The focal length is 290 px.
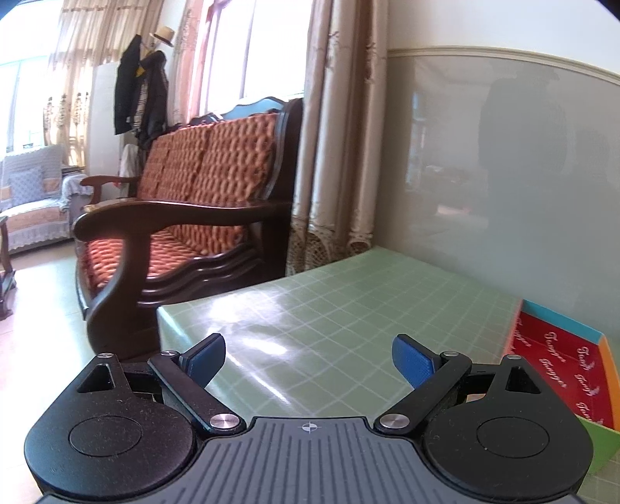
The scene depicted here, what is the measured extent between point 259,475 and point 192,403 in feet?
0.102

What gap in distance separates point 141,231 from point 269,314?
1.142 ft

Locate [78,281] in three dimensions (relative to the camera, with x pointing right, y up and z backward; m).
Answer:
(-0.649, -0.037, -0.623)

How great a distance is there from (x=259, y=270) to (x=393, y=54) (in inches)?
27.48

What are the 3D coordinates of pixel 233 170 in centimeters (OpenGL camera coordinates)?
(-24.2, 31.4, -86.7)

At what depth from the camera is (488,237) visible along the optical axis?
0.533 metres

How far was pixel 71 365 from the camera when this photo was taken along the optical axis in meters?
0.680

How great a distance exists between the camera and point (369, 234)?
2.298 ft

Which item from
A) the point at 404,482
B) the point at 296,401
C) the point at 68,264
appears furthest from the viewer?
the point at 68,264

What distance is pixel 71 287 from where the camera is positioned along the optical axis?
3.676ft

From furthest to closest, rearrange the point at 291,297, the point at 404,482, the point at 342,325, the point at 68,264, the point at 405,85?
the point at 68,264
the point at 405,85
the point at 291,297
the point at 342,325
the point at 404,482

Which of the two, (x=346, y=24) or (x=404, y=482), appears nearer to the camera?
(x=404, y=482)

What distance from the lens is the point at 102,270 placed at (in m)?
0.616

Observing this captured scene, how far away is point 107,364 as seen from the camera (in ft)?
0.252

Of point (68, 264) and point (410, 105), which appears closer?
point (410, 105)

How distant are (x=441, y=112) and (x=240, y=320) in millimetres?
605

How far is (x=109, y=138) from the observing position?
6.395ft

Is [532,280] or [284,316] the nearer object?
[284,316]

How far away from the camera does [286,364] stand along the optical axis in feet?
0.896

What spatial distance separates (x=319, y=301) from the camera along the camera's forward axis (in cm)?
40.0

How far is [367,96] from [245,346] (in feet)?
1.973

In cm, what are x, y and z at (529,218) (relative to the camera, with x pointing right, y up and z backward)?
(45.0, 10.2, -45.7)

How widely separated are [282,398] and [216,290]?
0.522m
